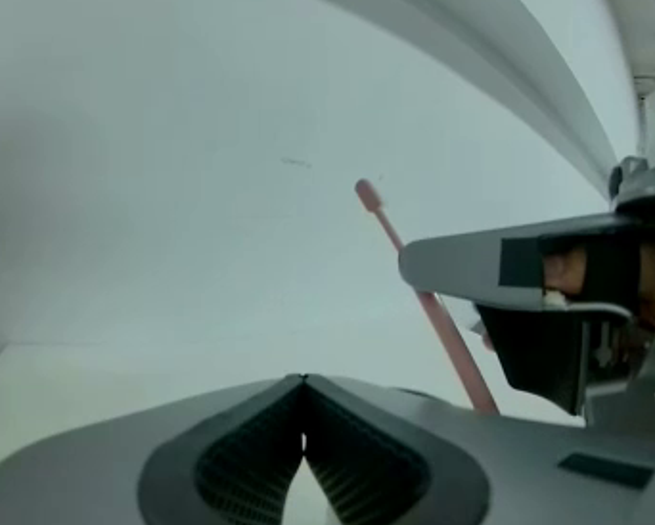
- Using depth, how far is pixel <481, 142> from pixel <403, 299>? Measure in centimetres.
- It comes to 45.4 centimetres.
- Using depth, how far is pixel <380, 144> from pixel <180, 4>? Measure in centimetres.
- It comes to 39.2 centimetres.
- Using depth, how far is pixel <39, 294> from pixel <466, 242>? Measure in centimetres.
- It comes to 46.5 centimetres.
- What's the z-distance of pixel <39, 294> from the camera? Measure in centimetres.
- It's roughly 27.4 centimetres from the lens.
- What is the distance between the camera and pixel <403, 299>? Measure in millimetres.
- It's about 640 millimetres away.
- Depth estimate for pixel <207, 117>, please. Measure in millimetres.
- Approximately 336 millimetres.
